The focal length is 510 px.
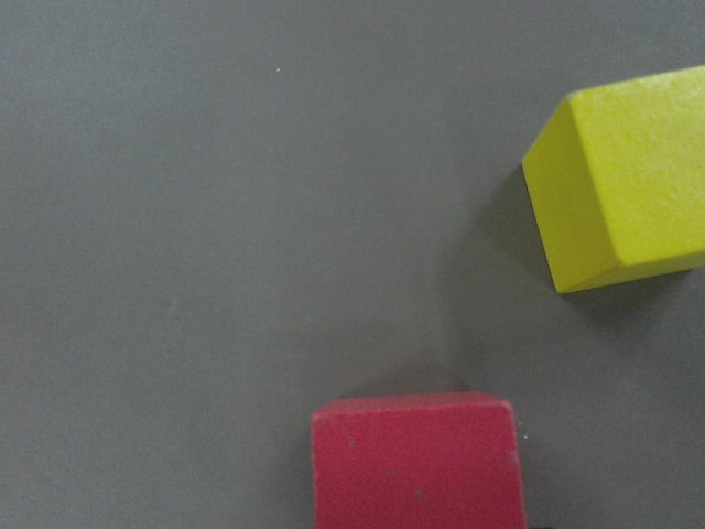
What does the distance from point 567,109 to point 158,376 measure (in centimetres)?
16.2

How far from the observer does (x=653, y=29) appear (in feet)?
0.646

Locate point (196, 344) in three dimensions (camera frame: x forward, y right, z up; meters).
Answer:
(0.188, -0.057, -0.029)

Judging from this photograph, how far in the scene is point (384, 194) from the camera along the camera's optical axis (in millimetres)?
193

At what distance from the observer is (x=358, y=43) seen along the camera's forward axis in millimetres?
205

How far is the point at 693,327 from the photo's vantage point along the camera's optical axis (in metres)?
0.176

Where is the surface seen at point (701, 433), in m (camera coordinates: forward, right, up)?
(0.170, 0.117, -0.056)

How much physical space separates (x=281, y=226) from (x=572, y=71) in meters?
0.127

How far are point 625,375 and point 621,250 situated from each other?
65 millimetres

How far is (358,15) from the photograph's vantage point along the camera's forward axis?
20.7cm

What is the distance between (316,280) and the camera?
0.189m

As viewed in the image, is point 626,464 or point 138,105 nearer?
point 626,464

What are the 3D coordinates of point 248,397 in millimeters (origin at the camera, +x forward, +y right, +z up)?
(183, -37, -47)

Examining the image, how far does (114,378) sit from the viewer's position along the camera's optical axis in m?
0.188

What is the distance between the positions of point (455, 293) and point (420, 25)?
0.108 metres

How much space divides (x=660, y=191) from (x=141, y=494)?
19.0 centimetres

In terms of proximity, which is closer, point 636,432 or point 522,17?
point 636,432

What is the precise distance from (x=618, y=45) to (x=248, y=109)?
5.75 inches

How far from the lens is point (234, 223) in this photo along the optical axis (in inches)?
7.70

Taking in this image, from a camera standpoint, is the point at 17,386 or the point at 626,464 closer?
the point at 626,464

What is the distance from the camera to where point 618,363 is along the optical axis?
6.92 inches
